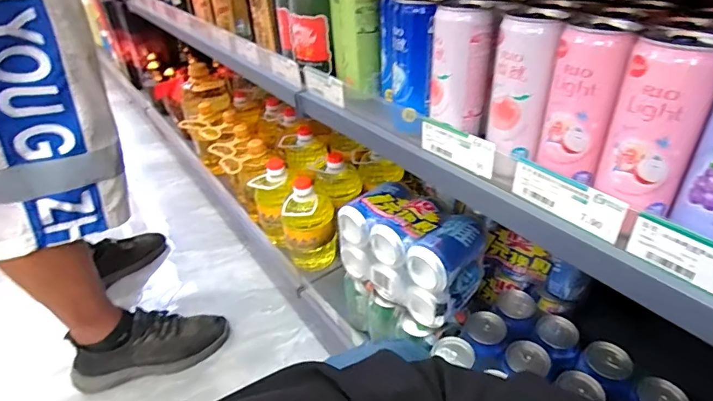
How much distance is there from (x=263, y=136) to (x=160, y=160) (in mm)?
720

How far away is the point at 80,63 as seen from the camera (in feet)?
1.99

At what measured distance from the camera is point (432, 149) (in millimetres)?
447

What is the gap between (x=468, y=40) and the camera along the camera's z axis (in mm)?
381

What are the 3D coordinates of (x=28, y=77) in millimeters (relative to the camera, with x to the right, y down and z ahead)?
(-427, -162, 585)

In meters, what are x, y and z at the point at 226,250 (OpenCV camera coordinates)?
(-0.334, 0.128, 1.141)

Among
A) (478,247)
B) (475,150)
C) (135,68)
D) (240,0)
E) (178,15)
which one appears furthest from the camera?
(135,68)

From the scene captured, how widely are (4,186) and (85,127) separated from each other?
13.1 cm

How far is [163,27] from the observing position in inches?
46.99

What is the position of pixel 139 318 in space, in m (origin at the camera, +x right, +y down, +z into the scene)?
(-0.397, 0.215, 0.827)

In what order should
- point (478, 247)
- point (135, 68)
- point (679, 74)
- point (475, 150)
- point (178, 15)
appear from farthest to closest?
point (135, 68)
point (178, 15)
point (478, 247)
point (475, 150)
point (679, 74)

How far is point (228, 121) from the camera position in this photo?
1.06 m

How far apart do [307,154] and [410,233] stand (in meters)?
0.48

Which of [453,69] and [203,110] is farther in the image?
[203,110]

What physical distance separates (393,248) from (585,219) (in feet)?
0.90

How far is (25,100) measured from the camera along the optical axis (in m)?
0.60

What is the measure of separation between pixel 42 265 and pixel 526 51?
2.417ft

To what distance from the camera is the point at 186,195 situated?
1.35m

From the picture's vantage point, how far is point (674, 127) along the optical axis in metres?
0.27

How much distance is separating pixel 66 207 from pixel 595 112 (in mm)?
695

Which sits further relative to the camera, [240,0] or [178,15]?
[178,15]

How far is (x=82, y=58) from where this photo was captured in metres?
0.61
